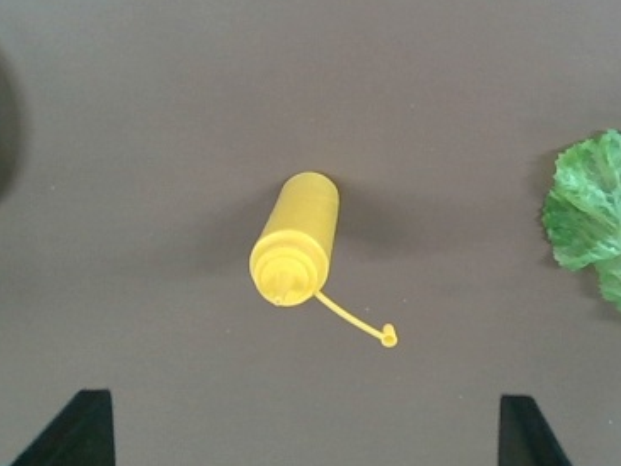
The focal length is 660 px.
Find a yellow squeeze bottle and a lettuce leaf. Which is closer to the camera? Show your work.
Yellow squeeze bottle: pixel (292, 251), depth ≈ 38.4 cm
Lettuce leaf: pixel (620, 188), depth ≈ 50.3 cm
Compare the depths: 38.4 < 50.3
Closer: yellow squeeze bottle
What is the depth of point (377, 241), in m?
0.538
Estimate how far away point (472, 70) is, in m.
0.497
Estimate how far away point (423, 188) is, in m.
0.525
